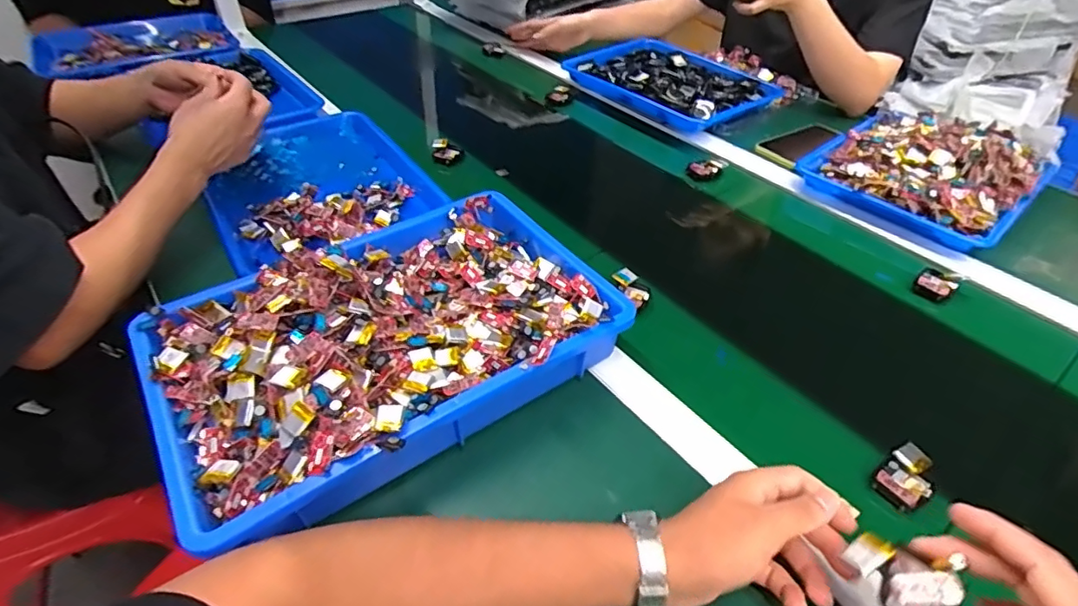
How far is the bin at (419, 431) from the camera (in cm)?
49.5
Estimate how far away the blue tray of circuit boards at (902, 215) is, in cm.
77.3
